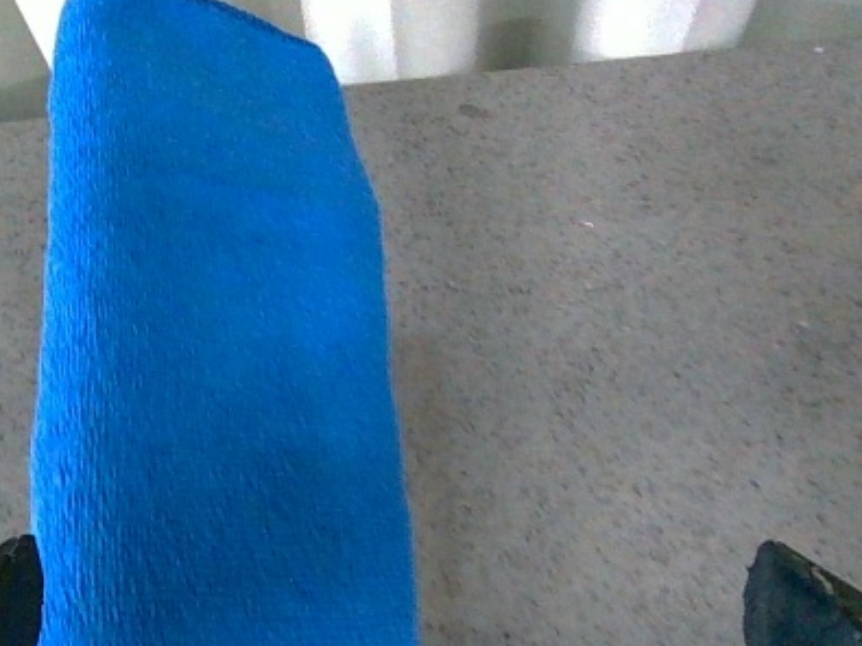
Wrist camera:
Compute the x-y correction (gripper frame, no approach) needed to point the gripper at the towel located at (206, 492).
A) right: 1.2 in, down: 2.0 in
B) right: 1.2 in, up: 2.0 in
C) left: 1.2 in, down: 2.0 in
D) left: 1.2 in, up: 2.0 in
C)
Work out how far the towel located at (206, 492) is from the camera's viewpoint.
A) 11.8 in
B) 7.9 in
B)
